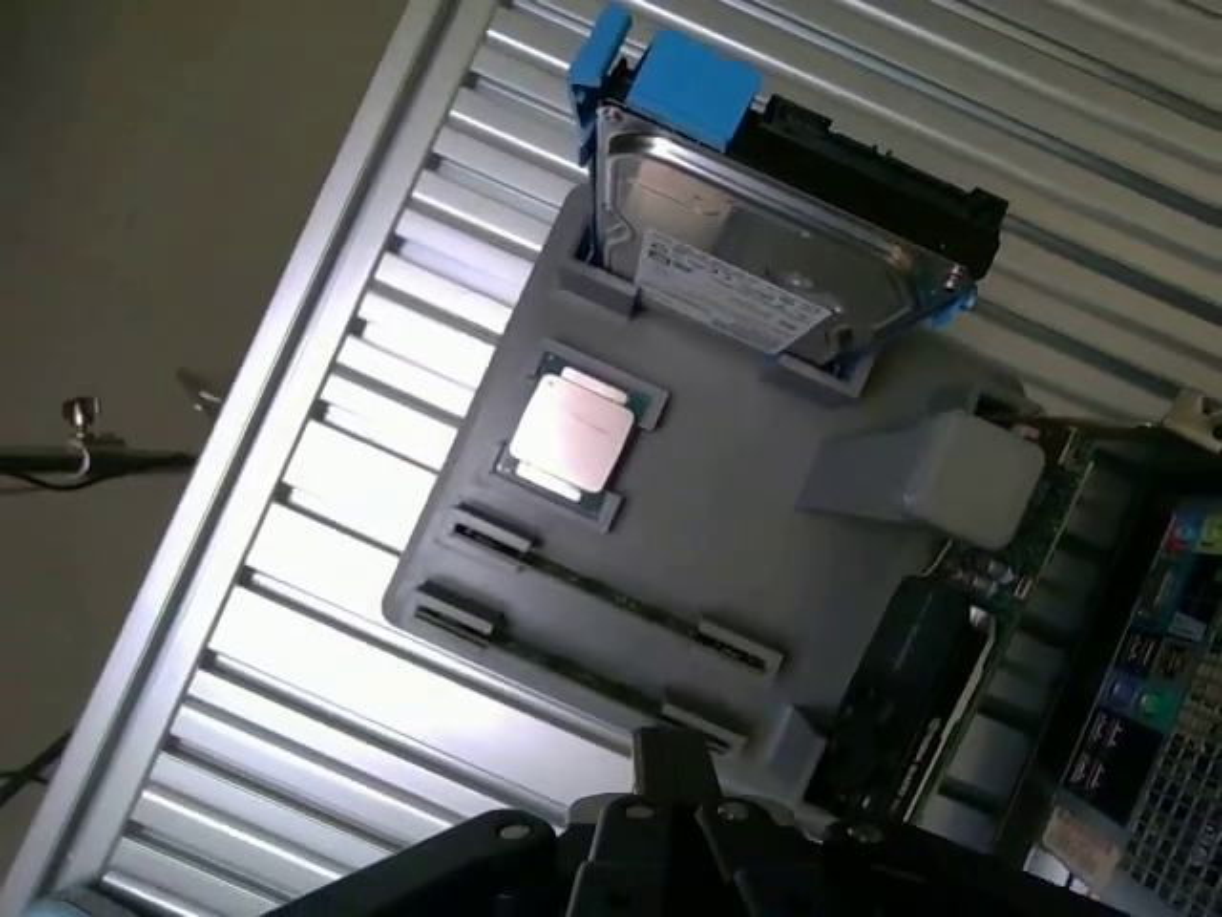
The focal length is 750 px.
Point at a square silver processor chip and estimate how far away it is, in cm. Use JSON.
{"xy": [569, 438], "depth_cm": 30.8}
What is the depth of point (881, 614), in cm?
32.0
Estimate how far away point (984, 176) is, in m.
0.335
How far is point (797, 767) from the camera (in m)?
0.294
